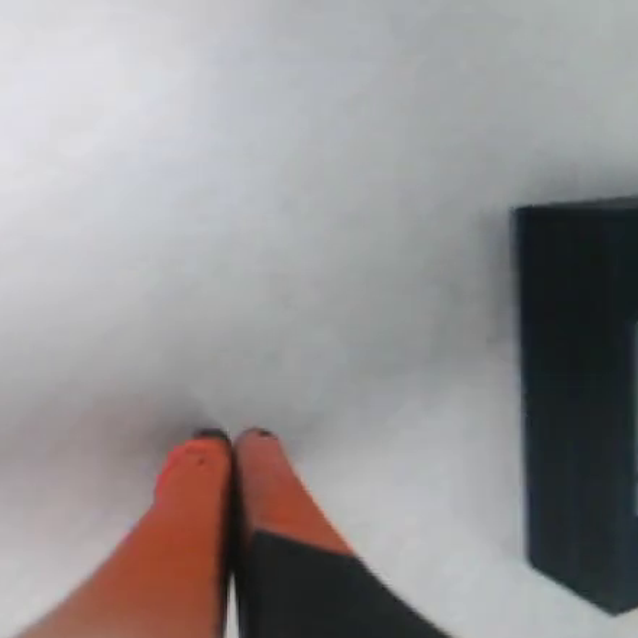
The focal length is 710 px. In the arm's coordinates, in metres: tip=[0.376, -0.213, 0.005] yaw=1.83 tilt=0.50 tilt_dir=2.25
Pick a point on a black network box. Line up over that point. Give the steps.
Black network box: pixel (615, 397)
Spot straight below the gripper: (196, 447)
Gap right in the picture: about 0.074 m
Gap up in the picture: about 0.009 m
Picture right, in the arm's axes = (cos(yaw), sin(yaw)) = (cos(1.83), sin(1.83)) = (-0.256, 0.967)
Picture up, in the arm's axes = (-sin(yaw), cos(yaw)) = (-0.967, -0.256)
Move = gap right * picture right + gap up * picture up = 0.074 * (-0.256, 0.967) + 0.009 * (-0.967, -0.256) = (-0.028, 0.069) m
Goal = tip + move = (0.376, -0.213) + (-0.028, 0.069) = (0.348, -0.144) m
Length of the move = sqrt((-0.028)^2 + 0.069^2) = 0.074 m
Lined up before the move (within 0.02 m)? 0.074 >= 0.02, so no
